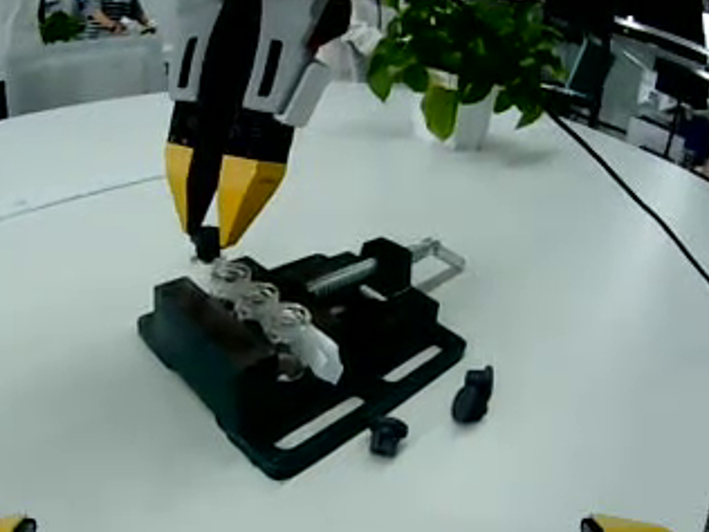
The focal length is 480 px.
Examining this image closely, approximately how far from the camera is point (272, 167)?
208 millimetres

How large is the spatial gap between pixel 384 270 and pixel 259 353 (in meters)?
0.123

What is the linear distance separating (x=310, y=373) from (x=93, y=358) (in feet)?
0.415

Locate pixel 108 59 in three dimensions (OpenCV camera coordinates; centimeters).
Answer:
(-68.8, -62.6, 115.7)

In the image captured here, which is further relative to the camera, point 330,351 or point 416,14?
point 416,14

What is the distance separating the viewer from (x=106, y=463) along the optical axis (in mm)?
174

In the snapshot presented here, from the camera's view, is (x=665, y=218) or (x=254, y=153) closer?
(x=254, y=153)

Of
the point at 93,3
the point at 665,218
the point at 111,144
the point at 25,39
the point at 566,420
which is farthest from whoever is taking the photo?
the point at 93,3

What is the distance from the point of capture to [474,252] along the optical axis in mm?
424

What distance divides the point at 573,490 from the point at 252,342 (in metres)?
0.172

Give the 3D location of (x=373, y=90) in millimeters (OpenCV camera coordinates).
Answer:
(37, -294, 759)

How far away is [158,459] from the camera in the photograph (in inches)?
7.19

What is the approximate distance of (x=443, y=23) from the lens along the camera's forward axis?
27.25 inches

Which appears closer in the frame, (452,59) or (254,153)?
(254,153)

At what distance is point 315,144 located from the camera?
69.2 centimetres

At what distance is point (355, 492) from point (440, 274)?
0.717 feet

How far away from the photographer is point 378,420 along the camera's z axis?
209 mm

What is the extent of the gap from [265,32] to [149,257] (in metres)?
0.214

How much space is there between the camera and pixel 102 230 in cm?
37.1

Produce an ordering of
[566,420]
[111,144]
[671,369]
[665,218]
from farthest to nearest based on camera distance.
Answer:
1. [665,218]
2. [111,144]
3. [671,369]
4. [566,420]

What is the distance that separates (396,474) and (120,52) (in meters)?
1.415

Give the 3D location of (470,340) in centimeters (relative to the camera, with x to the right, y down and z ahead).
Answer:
(7.6, 4.7, 30.1)

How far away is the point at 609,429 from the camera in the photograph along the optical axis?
0.240 meters
